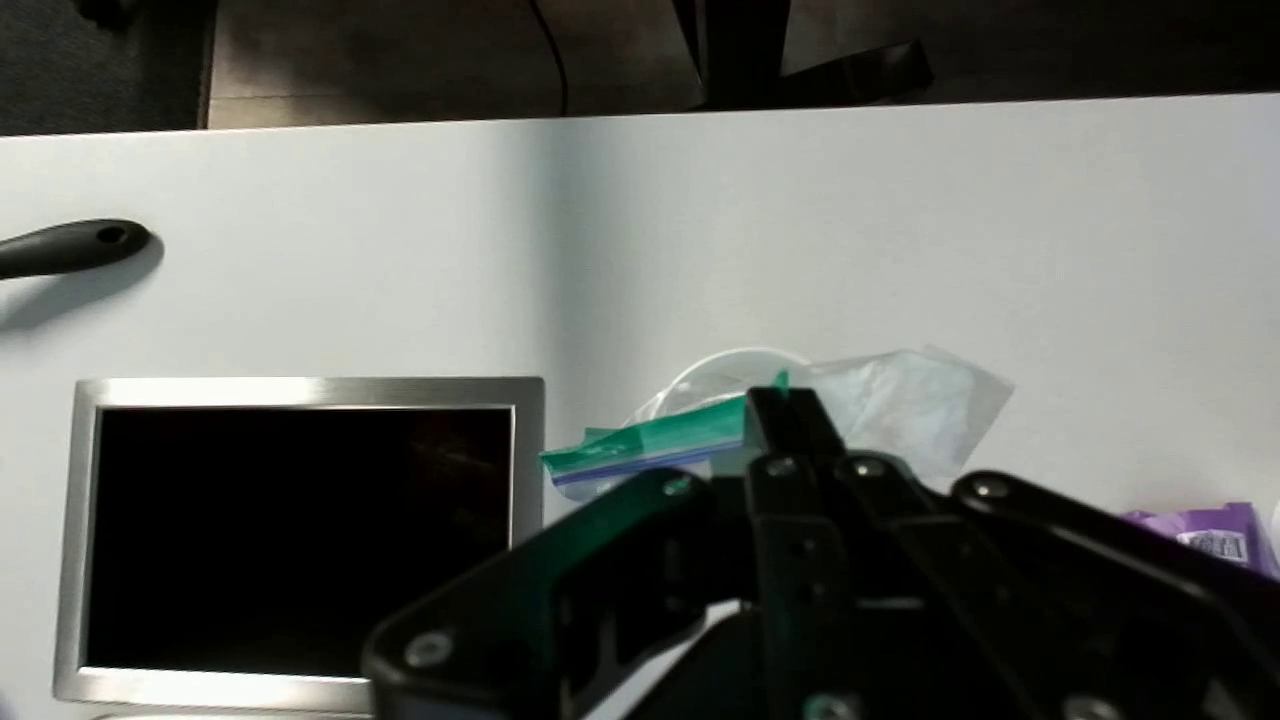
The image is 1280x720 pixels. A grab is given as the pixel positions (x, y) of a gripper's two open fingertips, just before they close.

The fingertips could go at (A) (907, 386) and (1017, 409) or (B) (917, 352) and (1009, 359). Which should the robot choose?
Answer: A

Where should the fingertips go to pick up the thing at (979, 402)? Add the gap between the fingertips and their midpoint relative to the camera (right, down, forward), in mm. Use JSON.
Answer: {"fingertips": [[913, 403], [1007, 413]], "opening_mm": 46, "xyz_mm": [158, 23, 369]}

